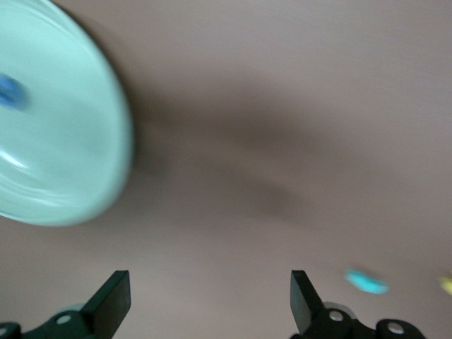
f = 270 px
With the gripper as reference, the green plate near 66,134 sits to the left.
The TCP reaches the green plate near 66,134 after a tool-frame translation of 0.132 m left, 0.089 m up and 0.083 m forward.
